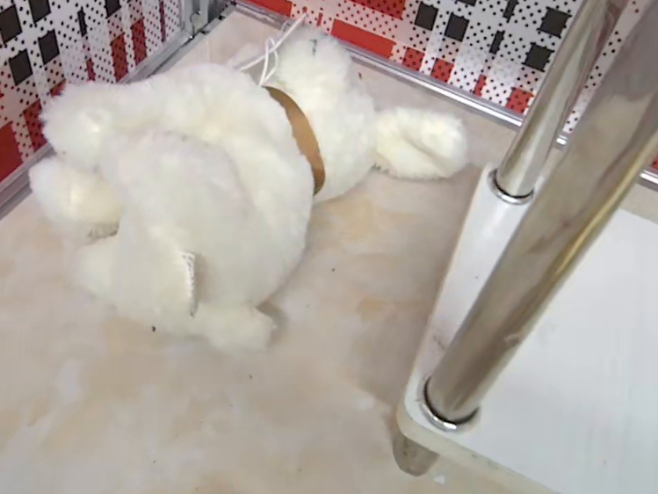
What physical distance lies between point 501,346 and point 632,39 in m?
0.117

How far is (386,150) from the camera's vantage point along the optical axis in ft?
1.399

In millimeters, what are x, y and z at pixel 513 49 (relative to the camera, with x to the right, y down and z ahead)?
(172, -173, 569)

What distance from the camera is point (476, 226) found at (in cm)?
36.8

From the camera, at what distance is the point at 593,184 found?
173mm

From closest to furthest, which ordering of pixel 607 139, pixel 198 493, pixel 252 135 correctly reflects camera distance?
pixel 607 139 < pixel 198 493 < pixel 252 135

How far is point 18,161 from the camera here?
18.72 inches

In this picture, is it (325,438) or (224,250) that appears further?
(325,438)

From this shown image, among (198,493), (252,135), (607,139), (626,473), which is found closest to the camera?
(607,139)

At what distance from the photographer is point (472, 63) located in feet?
1.945

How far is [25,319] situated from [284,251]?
16.4 centimetres

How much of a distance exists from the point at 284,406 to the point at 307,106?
0.175m

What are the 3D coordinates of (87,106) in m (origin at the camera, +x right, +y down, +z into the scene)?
(-0.125, -0.067, 0.301)

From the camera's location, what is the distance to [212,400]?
0.341 meters

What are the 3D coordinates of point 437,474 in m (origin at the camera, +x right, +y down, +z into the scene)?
(0.061, 0.121, 0.338)

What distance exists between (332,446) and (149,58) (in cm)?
41.5

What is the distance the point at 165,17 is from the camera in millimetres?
594

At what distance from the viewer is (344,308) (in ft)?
1.296

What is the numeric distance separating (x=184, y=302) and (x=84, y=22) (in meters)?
0.310

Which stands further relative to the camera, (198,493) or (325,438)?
(325,438)

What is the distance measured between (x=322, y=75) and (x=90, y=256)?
179 millimetres

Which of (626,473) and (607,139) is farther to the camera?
(626,473)

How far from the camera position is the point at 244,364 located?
35.9 centimetres
